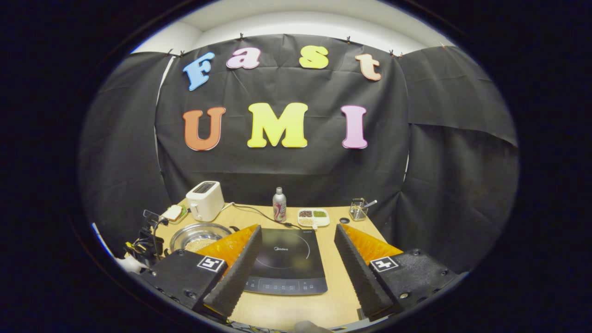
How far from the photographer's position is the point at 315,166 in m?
0.931

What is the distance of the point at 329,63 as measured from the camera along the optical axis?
791 millimetres

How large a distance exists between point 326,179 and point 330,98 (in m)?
0.598

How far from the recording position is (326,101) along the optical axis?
0.853 metres

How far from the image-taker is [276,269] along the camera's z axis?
364mm

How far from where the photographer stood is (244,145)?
87.5cm

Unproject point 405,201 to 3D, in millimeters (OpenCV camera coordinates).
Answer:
(795, 272, 869)

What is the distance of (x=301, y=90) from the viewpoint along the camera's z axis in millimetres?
834

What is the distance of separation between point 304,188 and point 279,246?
52.4 cm

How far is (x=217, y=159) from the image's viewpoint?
87.8cm

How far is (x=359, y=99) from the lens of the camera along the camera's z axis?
842 mm

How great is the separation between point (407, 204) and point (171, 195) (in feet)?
6.051

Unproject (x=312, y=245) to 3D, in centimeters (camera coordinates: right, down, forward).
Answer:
(5.8, 32.3, 49.2)

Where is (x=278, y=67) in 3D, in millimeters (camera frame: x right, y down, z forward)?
(-129, -775, 774)

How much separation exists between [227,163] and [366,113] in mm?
986

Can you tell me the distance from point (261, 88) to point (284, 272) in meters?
1.059

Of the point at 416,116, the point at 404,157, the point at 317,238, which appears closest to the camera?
the point at 317,238

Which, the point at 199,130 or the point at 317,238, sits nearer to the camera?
the point at 317,238

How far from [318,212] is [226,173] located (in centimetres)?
63.7

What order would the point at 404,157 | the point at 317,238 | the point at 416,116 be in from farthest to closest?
1. the point at 404,157
2. the point at 416,116
3. the point at 317,238

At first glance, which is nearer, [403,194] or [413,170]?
[413,170]

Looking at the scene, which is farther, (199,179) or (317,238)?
(199,179)

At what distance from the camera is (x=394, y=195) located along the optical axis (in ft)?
3.161
